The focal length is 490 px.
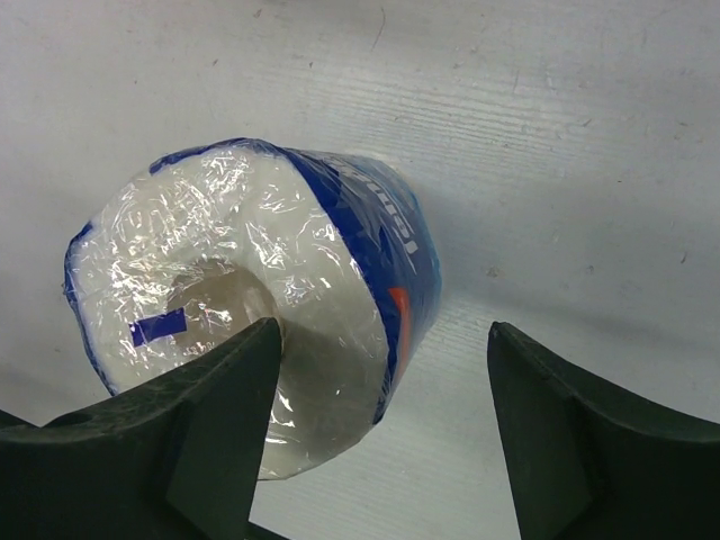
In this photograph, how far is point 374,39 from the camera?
229 mm

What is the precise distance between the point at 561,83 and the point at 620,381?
13.7 centimetres

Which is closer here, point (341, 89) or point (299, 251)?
point (299, 251)

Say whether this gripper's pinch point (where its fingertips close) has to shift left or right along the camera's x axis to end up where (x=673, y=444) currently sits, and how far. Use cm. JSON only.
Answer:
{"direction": "right", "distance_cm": 2.7}

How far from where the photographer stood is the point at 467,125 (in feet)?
0.726

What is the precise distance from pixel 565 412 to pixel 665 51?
0.180 meters

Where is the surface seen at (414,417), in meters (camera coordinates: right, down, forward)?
(0.029, 0.078, 0.256)

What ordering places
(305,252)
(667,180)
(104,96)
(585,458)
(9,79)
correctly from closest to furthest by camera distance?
(585,458), (305,252), (667,180), (104,96), (9,79)

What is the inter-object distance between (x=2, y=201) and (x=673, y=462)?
15.25 inches

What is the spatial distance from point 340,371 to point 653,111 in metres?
0.168

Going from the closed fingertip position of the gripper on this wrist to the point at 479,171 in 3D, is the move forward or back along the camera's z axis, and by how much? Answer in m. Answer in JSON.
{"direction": "forward", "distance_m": 0.074}

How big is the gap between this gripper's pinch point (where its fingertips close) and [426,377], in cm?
11.1

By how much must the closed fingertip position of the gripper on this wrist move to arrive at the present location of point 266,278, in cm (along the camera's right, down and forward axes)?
(-3.4, -1.6, -0.7)

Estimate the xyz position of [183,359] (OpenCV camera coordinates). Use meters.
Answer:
(-0.055, 0.028, 0.156)

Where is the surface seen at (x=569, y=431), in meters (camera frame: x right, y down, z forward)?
(0.036, 0.027, 0.080)

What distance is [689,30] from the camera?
7.28 inches

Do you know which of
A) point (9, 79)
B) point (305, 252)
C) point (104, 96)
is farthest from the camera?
point (9, 79)

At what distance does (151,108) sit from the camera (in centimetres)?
27.7

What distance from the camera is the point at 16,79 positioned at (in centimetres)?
30.6

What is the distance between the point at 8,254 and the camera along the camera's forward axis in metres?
0.334

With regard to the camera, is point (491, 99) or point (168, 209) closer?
point (168, 209)

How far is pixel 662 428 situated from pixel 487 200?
0.168 meters

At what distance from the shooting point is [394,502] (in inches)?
10.62

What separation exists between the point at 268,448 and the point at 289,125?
16.3cm

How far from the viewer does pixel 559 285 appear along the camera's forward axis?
0.220 metres

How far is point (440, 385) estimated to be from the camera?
248mm

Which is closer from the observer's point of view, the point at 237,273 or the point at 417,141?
the point at 237,273
